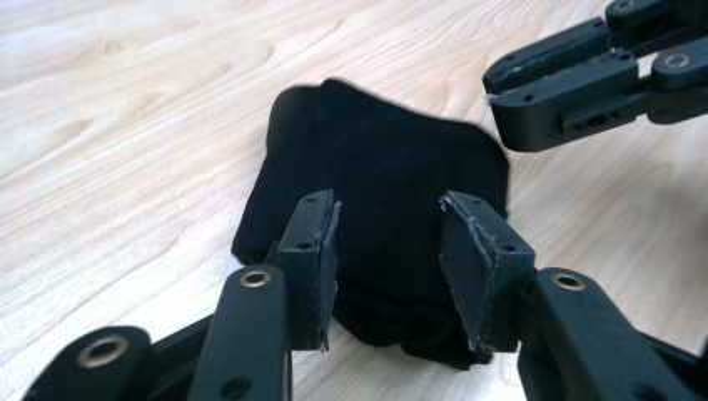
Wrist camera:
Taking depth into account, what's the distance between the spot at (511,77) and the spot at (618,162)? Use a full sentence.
The spot at (511,77) and the spot at (618,162) are 12.5 cm apart.
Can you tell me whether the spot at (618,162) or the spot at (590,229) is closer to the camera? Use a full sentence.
When the spot at (618,162) and the spot at (590,229) are compared by distance to the camera, the closer is the spot at (590,229).
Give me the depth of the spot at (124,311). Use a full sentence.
In this image, the depth of the spot at (124,311) is roughly 13.4 cm.
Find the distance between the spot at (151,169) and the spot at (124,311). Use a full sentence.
Measured in 3D, the distance from the spot at (151,169) to the spot at (124,311) is 7.0 cm.
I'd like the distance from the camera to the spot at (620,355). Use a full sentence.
From the viewpoint of this photo, the spot at (620,355) is 4.8 cm away.
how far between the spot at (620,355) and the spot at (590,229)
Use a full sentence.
The real-world distance between the spot at (620,355) and the spot at (590,229) is approximately 15.1 cm.
